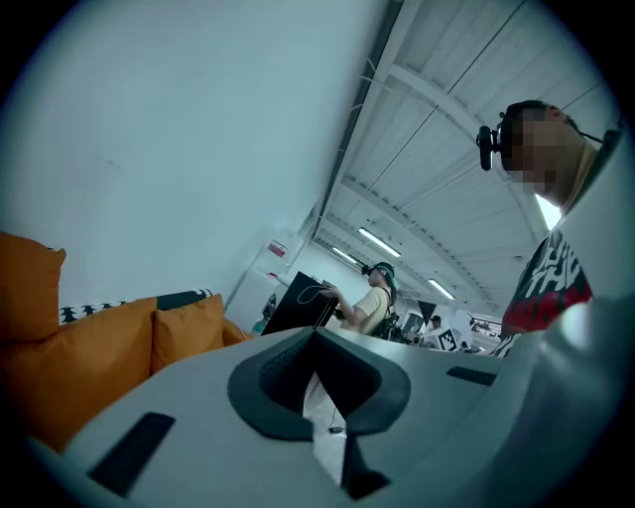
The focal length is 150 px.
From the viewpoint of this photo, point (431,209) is 1.9 m away.
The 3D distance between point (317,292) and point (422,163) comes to 1.9 m.
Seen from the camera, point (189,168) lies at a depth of 0.3 m.
